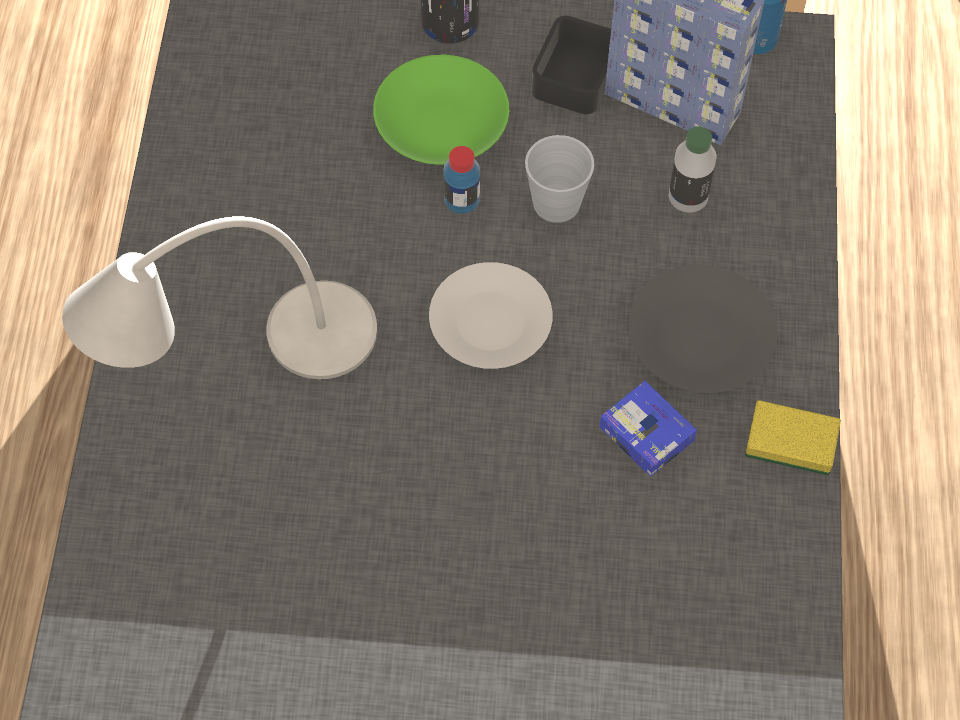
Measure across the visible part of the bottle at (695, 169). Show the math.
Actual size ≈ 4.7 cm
Edges: (673, 165), (712, 172)
Apparent size = √((712 - 673)² + (172 - 165)²) = 40 px
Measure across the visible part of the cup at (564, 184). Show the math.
Actual size ≈ 10.1 cm
Edges: (554, 136), (571, 218)
Apparent size = √((571 - 554)² + (218 - 136)²) = 84 px
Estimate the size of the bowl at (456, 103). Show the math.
Actual size ≈ 16.6 cm
Edges: (376, 124), (505, 92)
Apparent size = √((505 - 376)² + (124 - 92)²) = 133 px
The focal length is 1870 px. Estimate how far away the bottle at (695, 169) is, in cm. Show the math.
Depth = focal length · actual size / apparent size = 1870 · 4.7 / 40 = 219.7 cm
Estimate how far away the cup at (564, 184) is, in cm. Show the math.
Depth = focal length · actual size / apparent size = 1870 · 10.1 / 84 = 224.8 cm
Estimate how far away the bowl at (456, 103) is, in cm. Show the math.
Depth = focal length · actual size / apparent size = 1870 · 16.6 / 133 = 233.4 cm
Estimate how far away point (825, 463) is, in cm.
208.8
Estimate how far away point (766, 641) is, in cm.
201.1
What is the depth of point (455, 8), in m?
2.339
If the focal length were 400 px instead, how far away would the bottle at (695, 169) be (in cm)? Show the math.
Depth = focal length · actual size / apparent size = 400 · 4.7 / 40 = 47.0 cm
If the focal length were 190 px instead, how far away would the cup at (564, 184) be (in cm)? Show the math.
Depth = focal length · actual size / apparent size = 190 · 10.1 / 84 = 22.8 cm
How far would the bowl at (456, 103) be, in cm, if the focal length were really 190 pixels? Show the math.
Depth = focal length · actual size / apparent size = 190 · 16.6 / 133 = 23.7 cm
